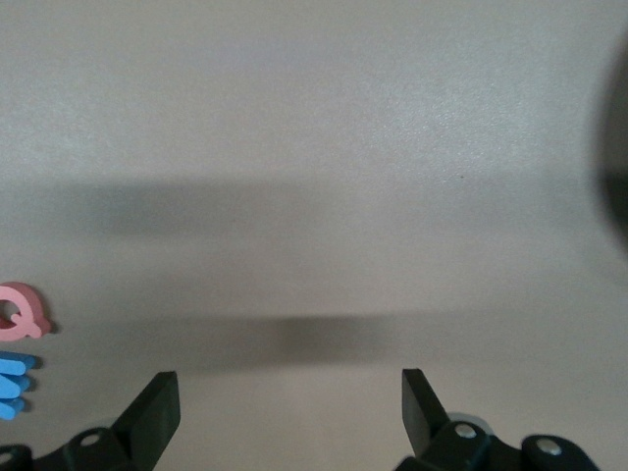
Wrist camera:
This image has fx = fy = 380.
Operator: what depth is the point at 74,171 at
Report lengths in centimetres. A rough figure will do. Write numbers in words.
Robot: twenty centimetres
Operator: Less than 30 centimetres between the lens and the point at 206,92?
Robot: yes
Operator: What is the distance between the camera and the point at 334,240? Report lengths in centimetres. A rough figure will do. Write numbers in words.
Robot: twenty-one centimetres
